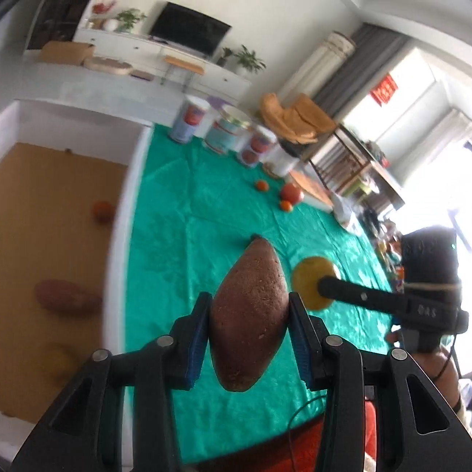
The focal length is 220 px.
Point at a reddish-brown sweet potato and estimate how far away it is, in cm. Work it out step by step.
Pixel: (249, 312)
Opposite edges: (210, 312), (287, 316)
Apparent size = sqrt((287 - 210)^2 + (316 - 312)^2) = 77 px
Actual size ≈ 3.7 cm
Depth = focal length * actual size / apparent size = 220 * 3.7 / 77 = 10.6 cm
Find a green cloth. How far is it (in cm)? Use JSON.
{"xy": [199, 207], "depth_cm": 43.9}
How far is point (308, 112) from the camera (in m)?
2.234
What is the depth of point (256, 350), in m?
0.092
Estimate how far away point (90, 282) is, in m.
0.240
